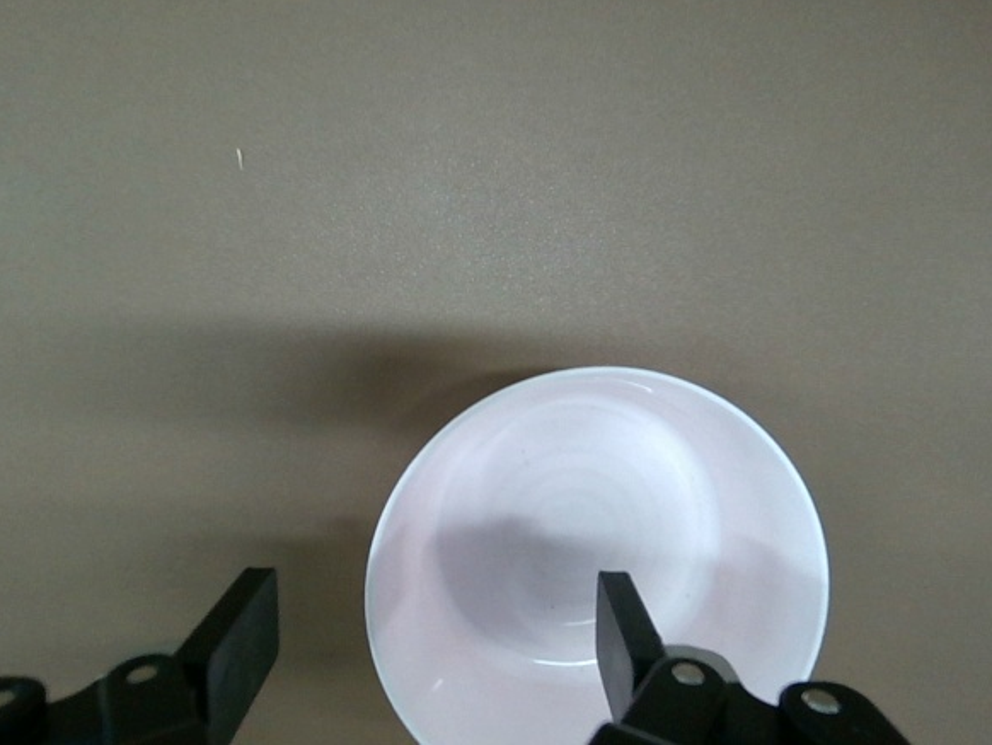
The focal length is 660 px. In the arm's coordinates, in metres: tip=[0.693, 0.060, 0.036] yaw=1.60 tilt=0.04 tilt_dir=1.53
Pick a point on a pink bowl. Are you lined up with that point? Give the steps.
Pink bowl: at (595, 539)
Where the gripper would land: (441, 528)
Gap right in the image ≈ 0.049 m
Gap up in the image ≈ -0.005 m
Image right, in the arm's axes = (cos(yaw), sin(yaw)) = (cos(1.60), sin(1.60)) = (-0.029, 1.000)
Image up, in the arm's axes = (-sin(yaw), cos(yaw)) = (-1.000, -0.029)
Move = gap right × image right + gap up × image up = 0.049 × (-0.029, 1.000) + (-0.005) × (-1.000, -0.029) = (0.004, 0.049) m
Target = tip + move = (0.693, 0.060) + (0.004, 0.049) = (0.697, 0.109) m
Length of the move = √(0.004² + 0.049²) = 0.049 m
Lined up (within 0.02 m)? 0.049 ≥ 0.02, so no
